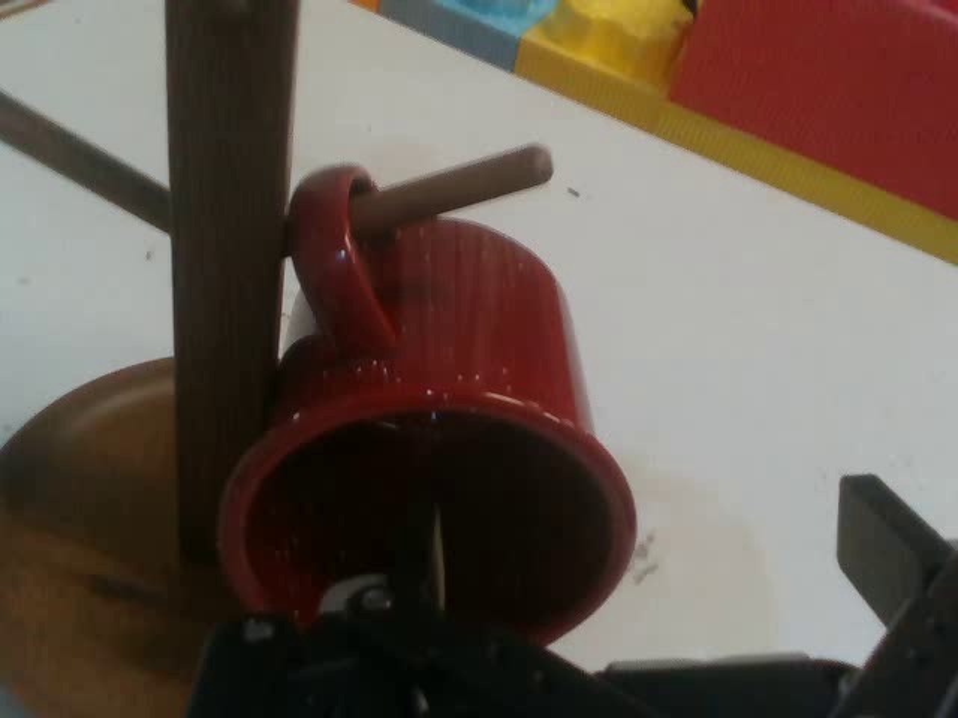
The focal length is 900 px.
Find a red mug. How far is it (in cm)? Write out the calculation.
Position in the image: (434, 388)
Endpoints: (278, 384), (615, 462)
Apparent span = sqrt((615 - 278)^2 + (462 - 384)^2) = 346 px
True span ≈ 8.4 cm
Distance from the camera = focal length * true span / apparent span = 900 * 8.4 / 346 = 21.8 cm
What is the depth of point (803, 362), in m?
0.440
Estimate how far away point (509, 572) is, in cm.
26.8
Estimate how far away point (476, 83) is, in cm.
56.9
